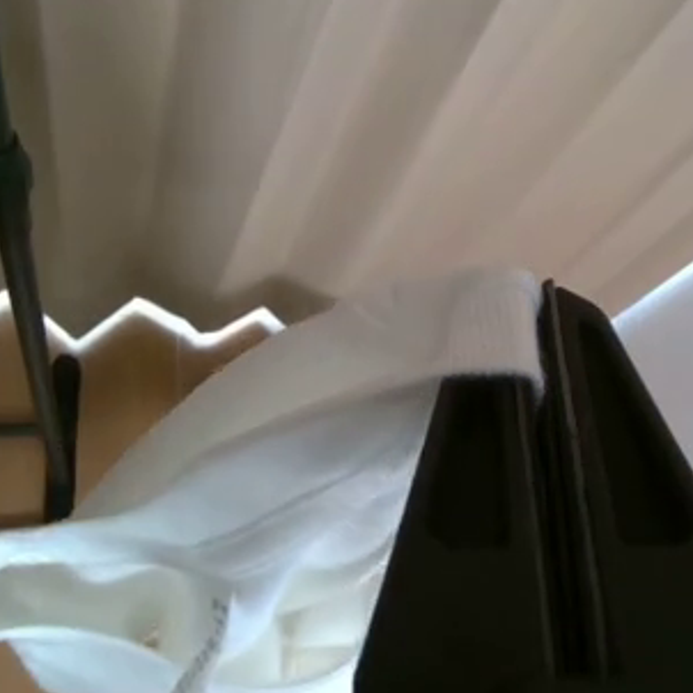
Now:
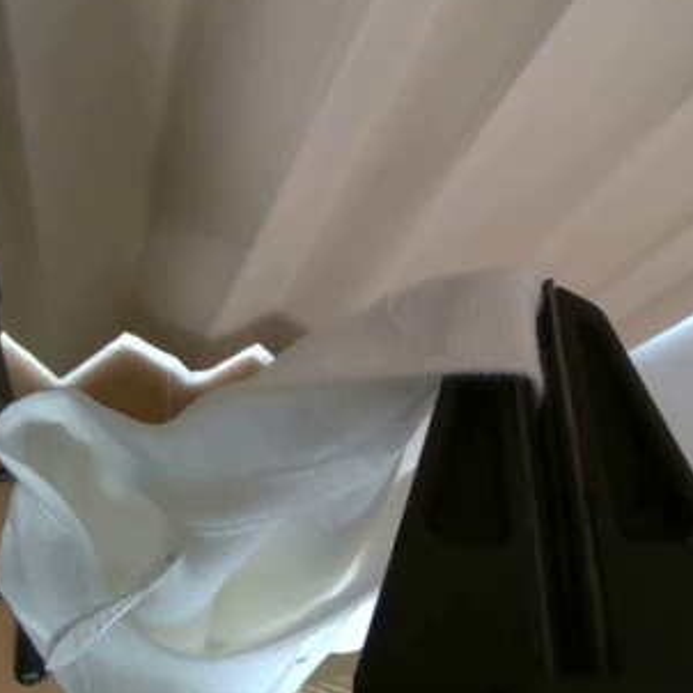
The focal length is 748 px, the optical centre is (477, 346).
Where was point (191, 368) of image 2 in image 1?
[200, 330]
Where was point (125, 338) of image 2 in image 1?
[136, 303]
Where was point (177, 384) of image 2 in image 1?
[187, 348]
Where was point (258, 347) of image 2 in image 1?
[263, 311]
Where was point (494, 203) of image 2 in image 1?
[480, 149]
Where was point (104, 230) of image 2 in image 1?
[117, 185]
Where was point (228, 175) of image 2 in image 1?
[231, 125]
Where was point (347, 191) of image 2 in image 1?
[342, 141]
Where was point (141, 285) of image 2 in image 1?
[151, 247]
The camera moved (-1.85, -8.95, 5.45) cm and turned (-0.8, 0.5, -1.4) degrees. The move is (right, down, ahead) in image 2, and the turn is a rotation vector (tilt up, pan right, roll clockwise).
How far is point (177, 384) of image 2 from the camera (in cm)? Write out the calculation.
In image 1: (187, 348)
Lens distortion: small
Without the rotation = (187, 348) rotated by (0.8, -0.5, 1.4) degrees = (180, 330)
Shift in y = 330 - 384 = -54 px
Pixels from centre = 330 - 346 = -16 px
Depth = (focal length * move down - pixels from centre * move ahead) / shift = (748 * (-8.95) - (-16) * 5.45) / (-54) = (-6694.6 - (-87.2)) / (-54) = -6607.4 / (-54) = 122.4 cm
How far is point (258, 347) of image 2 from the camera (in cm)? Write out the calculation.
In image 1: (263, 311)
Lens distortion: small
Without the rotation = (263, 311) rotated by (0.8, -0.5, 1.4) degrees = (257, 295)
Shift in y = 295 - 347 = -52 px
Pixels from centre = 295 - 346 = -51 px
Depth = (focal length * move down - pixels from centre * move ahead) / shift = (748 * (-8.95) - (-51) * 5.45) / (-52) = (-6694.6 - (-277.95)) / (-52) = -6416.65 / (-52) = 123.4 cm
